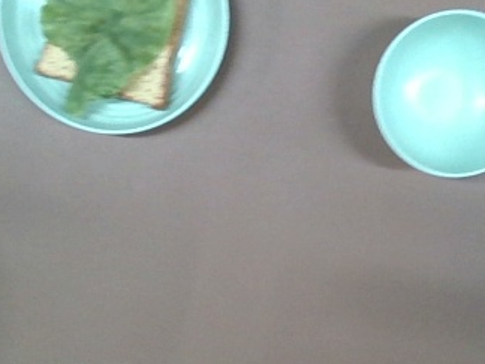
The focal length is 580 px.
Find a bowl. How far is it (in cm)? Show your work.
Pixel: (455, 92)
Opposite edges: (457, 11), (457, 176)
Size in the image = 176 - 11 = 165 px
Physical size ≈ 13.5 cm
Depth = focal length · physical size / size in the image = 580 · 13.5 / 165 = 47.5 cm
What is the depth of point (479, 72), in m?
0.504
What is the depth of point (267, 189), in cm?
53.4
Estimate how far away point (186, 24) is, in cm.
50.6
